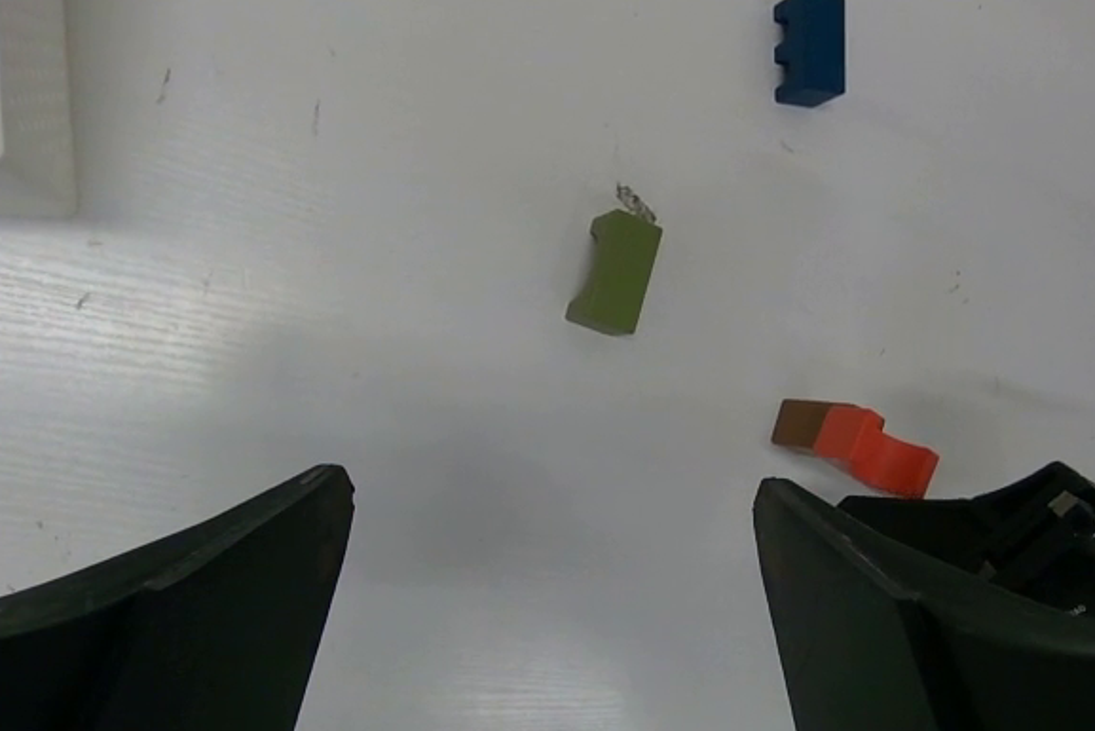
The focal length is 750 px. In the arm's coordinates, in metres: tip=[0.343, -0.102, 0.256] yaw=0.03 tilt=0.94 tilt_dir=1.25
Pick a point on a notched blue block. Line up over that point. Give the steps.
Notched blue block: pixel (809, 16)
Where the gripper would land: (363, 428)
Offset right in the picture ≈ 0.247 m
Offset up in the picture ≈ 0.239 m
Picture right, in the arm's axes = (cos(yaw), sin(yaw)) = (cos(0.03), sin(0.03)) = (1.000, 0.030)
Picture up, in the arm's axes = (-sin(yaw), cos(yaw)) = (-0.030, 1.000)
Move = offset right × picture right + offset up × picture up = 0.247 × (1.000, 0.030) + 0.239 × (-0.030, 1.000) = (0.240, 0.246) m
Goal = tip + move = (0.343, -0.102) + (0.240, 0.246) = (0.583, 0.144) m
Distance to move = √(0.240² + 0.246²) = 0.344 m
Lined up before the move (within 0.02 m)? 0.344 ≥ 0.02, so no
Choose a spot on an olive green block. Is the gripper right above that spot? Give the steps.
Olive green block: pixel (627, 240)
Where the gripper would land: (363, 428)
Offset right in the picture ≈ 0.130 m
Offset up in the picture ≈ 0.098 m
Picture right, in the arm's axes = (cos(yaw), sin(yaw)) = (cos(0.03), sin(0.03)) = (1.000, 0.030)
Picture up, in the arm's axes = (-sin(yaw), cos(yaw)) = (-0.030, 1.000)
Move = offset right × picture right + offset up × picture up = 0.130 × (1.000, 0.030) + 0.098 × (-0.030, 1.000) = (0.127, 0.102) m
Goal = tip + move = (0.343, -0.102) + (0.127, 0.102) = (0.470, 0.000) m
Distance to move = √(0.127² + 0.102²) = 0.163 m
Lined up (within 0.02 m)? 0.163 ≥ 0.02, so no
